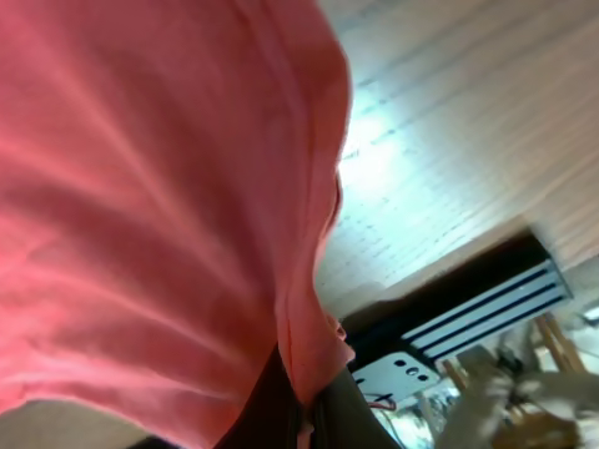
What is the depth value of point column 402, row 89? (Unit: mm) Looks like 164 millimeters.
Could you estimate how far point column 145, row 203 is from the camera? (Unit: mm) Its depth is about 180 millimeters.
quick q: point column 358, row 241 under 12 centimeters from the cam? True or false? False
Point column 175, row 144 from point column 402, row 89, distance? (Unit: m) Roughly 0.095 meters.
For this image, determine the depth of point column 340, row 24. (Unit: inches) About 5.6 inches.
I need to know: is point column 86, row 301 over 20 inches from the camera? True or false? False
